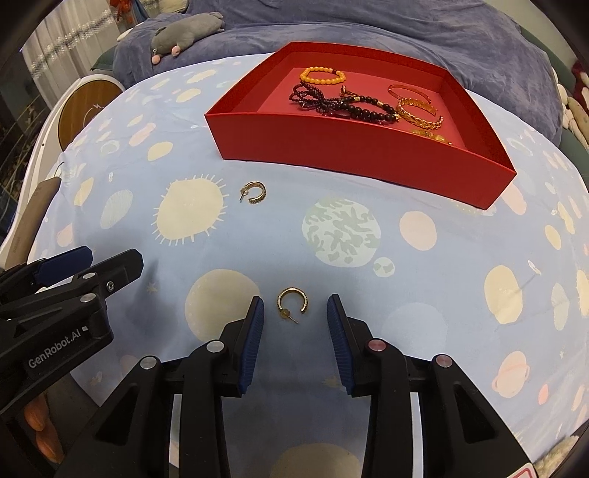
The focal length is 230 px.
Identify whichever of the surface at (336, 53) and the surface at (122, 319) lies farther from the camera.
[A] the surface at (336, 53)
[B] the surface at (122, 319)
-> A
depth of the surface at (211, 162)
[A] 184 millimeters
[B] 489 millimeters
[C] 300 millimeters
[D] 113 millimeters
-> A
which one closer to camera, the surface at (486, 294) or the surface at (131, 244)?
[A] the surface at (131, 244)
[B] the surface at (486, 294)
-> B
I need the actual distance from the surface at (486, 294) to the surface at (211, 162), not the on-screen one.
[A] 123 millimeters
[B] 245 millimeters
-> B
